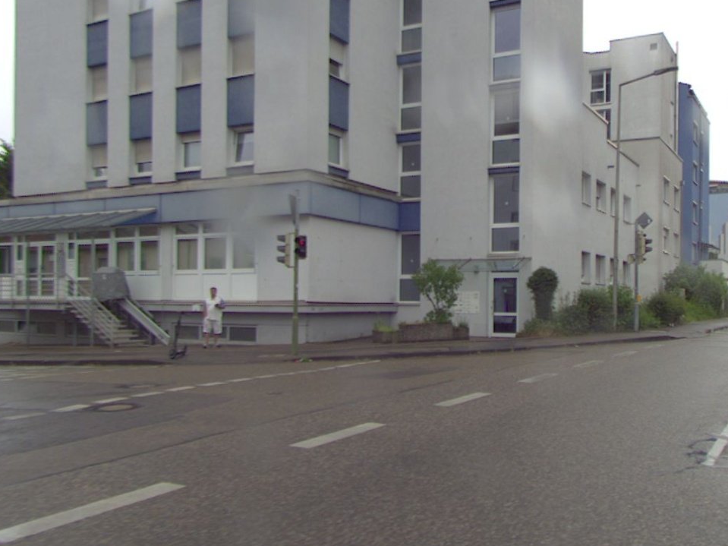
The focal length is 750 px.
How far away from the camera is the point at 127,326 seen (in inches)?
1038

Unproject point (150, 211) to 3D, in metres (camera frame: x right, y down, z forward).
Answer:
(-7.13, -1.98, 26.33)

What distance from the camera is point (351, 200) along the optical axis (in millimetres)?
24673

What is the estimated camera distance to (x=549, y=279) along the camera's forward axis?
23139 mm

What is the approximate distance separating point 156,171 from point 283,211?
5732 mm

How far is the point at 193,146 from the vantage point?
26061mm

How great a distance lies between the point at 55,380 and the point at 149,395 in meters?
3.72

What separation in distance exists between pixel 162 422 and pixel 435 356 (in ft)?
33.5

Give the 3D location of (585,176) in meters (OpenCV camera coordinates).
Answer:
(9.68, -4.05, 32.25)

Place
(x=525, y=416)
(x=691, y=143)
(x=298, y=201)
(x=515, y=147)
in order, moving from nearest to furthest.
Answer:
(x=525, y=416) < (x=298, y=201) < (x=515, y=147) < (x=691, y=143)

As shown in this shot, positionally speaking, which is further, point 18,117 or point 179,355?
point 18,117

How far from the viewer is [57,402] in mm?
10904

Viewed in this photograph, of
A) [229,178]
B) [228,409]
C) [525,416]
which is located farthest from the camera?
[229,178]

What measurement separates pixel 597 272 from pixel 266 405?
2605 centimetres

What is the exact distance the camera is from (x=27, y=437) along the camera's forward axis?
8048 mm

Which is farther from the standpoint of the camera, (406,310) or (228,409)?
(406,310)

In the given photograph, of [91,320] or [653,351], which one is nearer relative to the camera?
[653,351]

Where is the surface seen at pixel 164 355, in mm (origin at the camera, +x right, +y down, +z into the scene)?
(-5057, 2046, 19802)

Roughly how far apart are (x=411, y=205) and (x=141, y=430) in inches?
778

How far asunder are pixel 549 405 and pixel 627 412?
3.32ft

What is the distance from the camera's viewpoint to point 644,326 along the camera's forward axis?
25672 mm

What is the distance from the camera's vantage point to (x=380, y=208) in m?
26.3

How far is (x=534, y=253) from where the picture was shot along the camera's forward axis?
24544 mm
